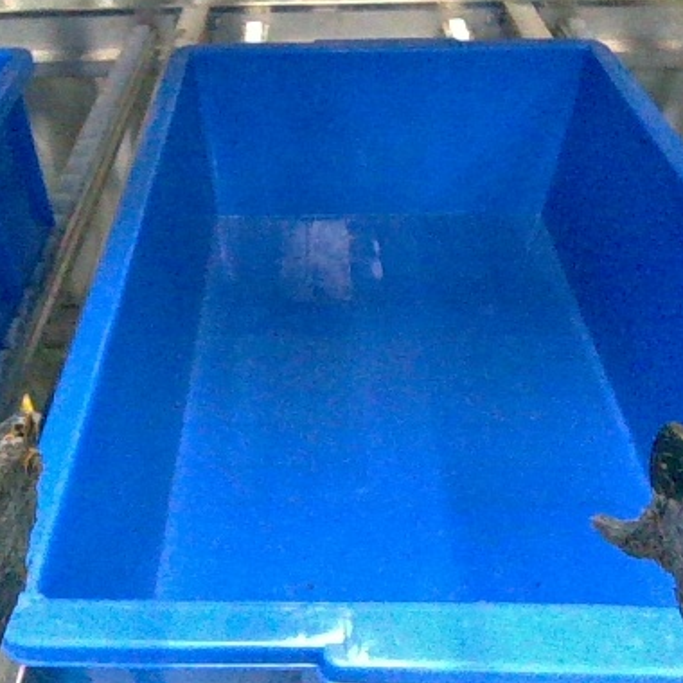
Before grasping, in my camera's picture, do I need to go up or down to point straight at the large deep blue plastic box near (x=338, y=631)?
down
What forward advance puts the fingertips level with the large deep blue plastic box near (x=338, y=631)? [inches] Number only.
2.5
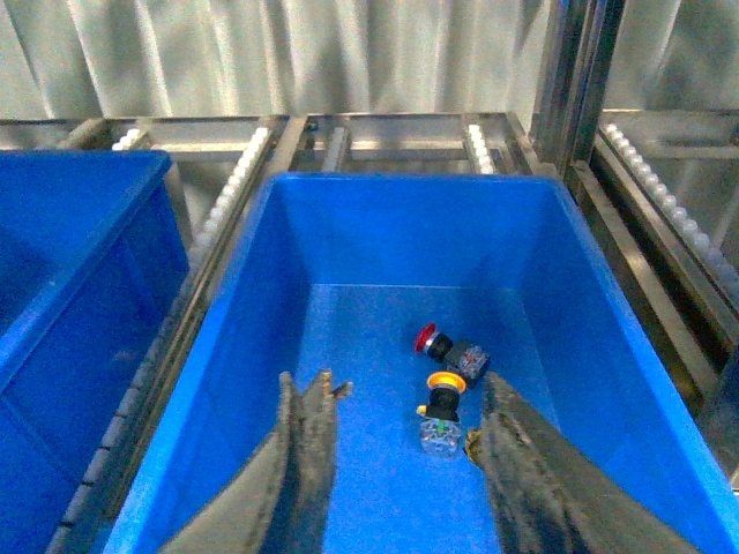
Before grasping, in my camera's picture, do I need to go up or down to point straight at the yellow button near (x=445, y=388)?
down
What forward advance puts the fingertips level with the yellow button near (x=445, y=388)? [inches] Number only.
10.8
